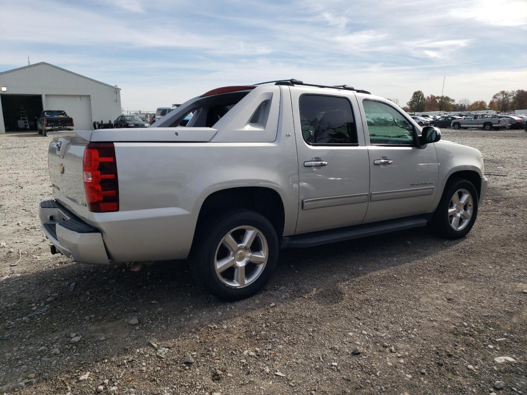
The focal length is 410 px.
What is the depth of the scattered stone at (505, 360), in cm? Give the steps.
Endpoints: (494, 360), (514, 359)
Physical size ≈ 13.5 cm
Apparent size = √((514 - 494)² + (360 - 359)²) = 20 px
Distance from the camera = focal length · physical size / apparent size = 410 · 13.5 / 20 = 276.8 cm
